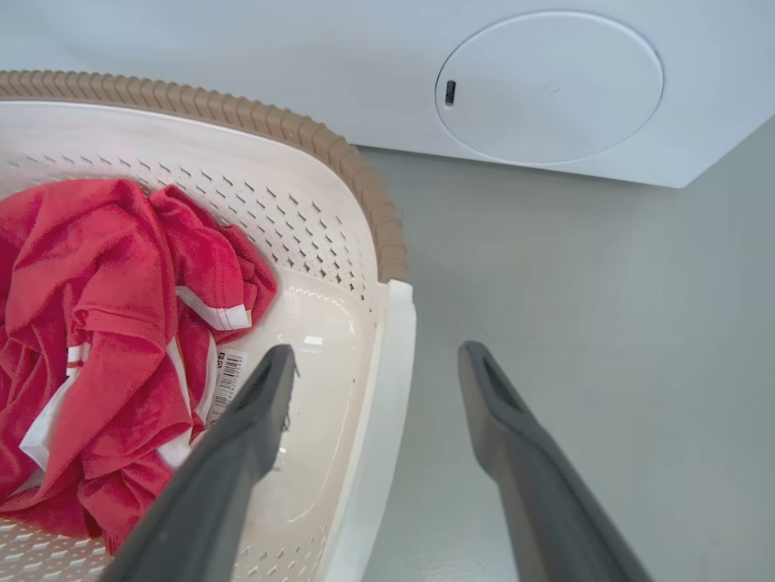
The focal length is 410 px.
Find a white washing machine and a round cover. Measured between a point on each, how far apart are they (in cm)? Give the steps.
White washing machine: at (336, 57), depth ≈ 19.8 cm
Round cover: at (549, 89), depth ≈ 18.1 cm
Gap in the image plane ≈ 10.0 cm
Depth gap = 19.8 − 18.1 = 1.7 cm
Total distance = √(gap in the image plane² + depth gap²) = √(10.0² + 1.7²) = 10.1 cm
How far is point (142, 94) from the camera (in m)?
0.17
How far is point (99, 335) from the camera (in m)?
0.20
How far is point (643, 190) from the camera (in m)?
0.26
